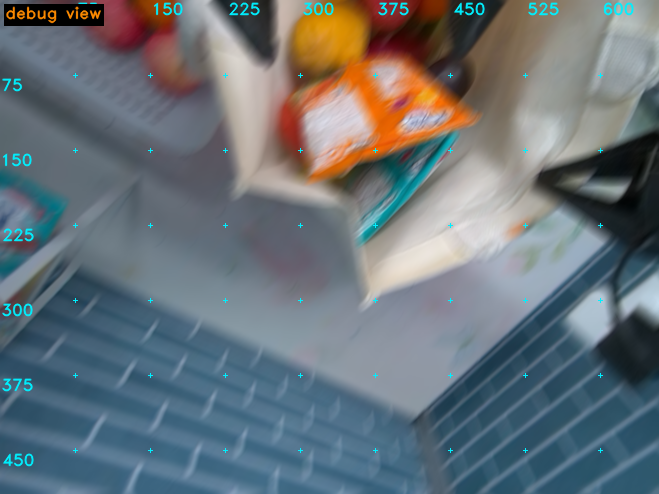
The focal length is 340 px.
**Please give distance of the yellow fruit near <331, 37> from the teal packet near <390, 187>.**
Approximately 0.142 meters

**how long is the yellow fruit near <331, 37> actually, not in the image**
Approximately 0.080 meters

